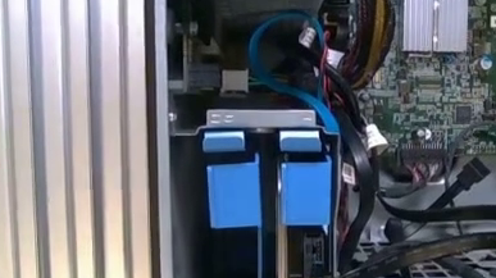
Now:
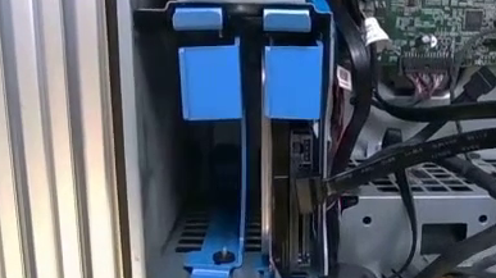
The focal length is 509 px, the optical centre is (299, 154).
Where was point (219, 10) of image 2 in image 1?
[242, 134]
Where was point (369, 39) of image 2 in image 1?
[370, 143]
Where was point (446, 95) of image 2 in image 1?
[441, 181]
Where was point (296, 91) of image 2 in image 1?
[309, 201]
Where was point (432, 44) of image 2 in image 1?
[427, 136]
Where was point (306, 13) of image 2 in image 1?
[317, 135]
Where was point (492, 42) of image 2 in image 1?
[482, 133]
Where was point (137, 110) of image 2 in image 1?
[171, 222]
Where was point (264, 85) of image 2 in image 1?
[280, 195]
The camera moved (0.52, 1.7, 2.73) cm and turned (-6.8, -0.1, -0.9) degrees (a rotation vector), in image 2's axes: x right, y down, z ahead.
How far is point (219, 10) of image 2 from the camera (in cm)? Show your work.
Same point in image 1: (242, 134)
Lens distortion: small
Corrected for the turn = (242, 134) rotated by (6.8, 0.1, 0.9) degrees = (243, 72)
Disparity in y = 72 - 10 = 62 px
Pixels from centre = 72 - 154 = -82 px
Depth = (focal length × move down - pixels from centre × move ahead) / disparity = (509 × 1.7 - (-82) × 2.73) / 62 = (865.3 - (-223.86)) / 62 = 1089.16 / 62 = 17.6 cm
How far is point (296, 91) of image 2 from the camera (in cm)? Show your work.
Same point in image 1: (309, 201)
Lens distortion: small
Corrected for the turn = (309, 201) rotated by (6.8, 0.1, 0.9) degrees = (310, 141)
Disparity in y = 141 - 91 = 50 px
Pixels from centre = 141 - 154 = -13 px
Depth = (focal length × move down - pixels from centre × move ahead) / disparity = (509 × 1.7 - (-13) × 2.73) / 50 = (865.3 - (-35.49)) / 50 = 900.79 / 50 = 18.0 cm
